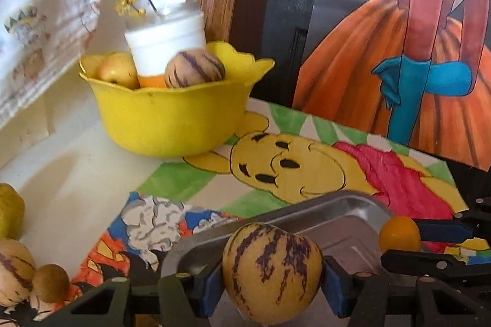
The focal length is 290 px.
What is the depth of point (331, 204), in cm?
26.0
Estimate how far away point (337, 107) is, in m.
0.648
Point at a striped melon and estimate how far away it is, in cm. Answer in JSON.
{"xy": [270, 274], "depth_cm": 12.0}
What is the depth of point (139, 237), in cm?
21.5
